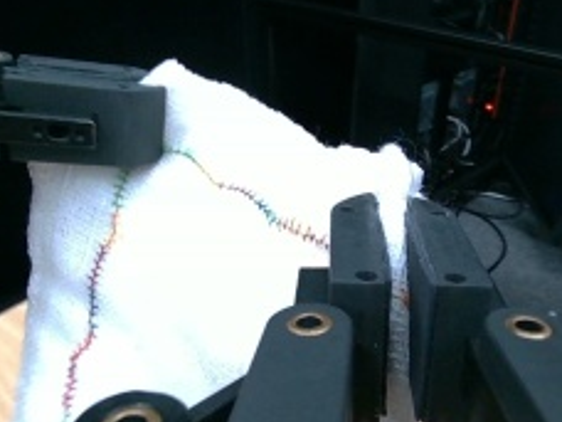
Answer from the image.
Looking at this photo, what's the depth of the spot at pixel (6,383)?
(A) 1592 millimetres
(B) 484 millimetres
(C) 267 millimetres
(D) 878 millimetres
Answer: (B) 484 millimetres
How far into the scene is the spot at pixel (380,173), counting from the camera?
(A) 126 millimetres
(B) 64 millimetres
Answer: (A) 126 millimetres
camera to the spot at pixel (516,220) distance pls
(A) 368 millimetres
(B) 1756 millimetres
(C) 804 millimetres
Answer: (B) 1756 millimetres
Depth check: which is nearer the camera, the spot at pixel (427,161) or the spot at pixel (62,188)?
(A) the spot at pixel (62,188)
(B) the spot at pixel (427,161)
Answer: (A) the spot at pixel (62,188)
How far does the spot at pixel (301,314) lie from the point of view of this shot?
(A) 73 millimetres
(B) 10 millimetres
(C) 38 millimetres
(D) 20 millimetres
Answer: (A) 73 millimetres
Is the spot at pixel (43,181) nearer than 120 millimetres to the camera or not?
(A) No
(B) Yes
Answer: (A) No
